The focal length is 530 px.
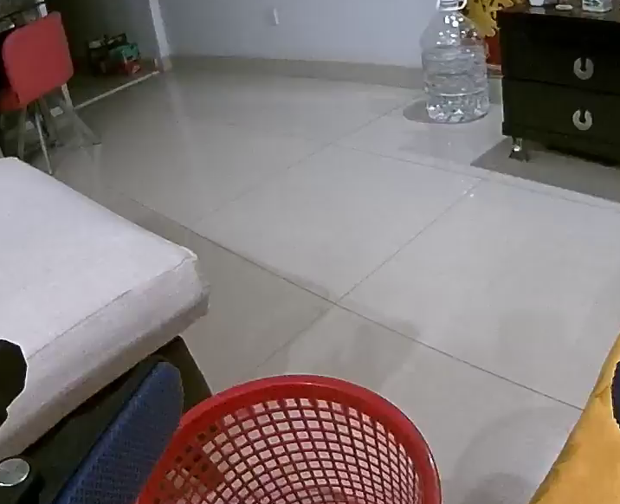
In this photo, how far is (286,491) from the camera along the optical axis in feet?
1.454

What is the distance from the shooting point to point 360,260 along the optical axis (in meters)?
1.214

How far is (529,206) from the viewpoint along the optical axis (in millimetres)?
1233

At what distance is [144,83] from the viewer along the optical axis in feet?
10.907

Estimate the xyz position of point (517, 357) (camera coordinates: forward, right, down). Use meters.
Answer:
(0.864, 0.353, 0.187)

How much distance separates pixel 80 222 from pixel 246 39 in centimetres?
246.4

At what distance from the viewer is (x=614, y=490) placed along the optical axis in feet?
0.872

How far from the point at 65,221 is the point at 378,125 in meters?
1.379

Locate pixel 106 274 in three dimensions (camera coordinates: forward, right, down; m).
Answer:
(0.551, -0.222, 0.026)

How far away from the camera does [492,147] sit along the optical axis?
5.020 ft

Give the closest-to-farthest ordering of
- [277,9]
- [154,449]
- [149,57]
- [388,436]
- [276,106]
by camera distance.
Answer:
[154,449] → [388,436] → [276,106] → [277,9] → [149,57]

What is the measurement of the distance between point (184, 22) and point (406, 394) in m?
3.085

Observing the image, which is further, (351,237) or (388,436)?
(351,237)

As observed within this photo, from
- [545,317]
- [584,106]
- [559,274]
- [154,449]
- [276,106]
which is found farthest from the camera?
[276,106]

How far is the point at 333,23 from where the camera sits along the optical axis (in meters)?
2.308

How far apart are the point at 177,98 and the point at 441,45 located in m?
1.631

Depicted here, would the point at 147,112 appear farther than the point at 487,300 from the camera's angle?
Yes

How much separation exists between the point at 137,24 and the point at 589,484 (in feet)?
13.477

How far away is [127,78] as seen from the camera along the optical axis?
11.908 feet

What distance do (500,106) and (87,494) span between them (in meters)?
1.941

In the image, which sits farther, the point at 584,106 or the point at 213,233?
the point at 213,233

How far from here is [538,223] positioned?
1.165 metres

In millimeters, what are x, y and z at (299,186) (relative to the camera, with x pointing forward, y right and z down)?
(1583, -33, -193)
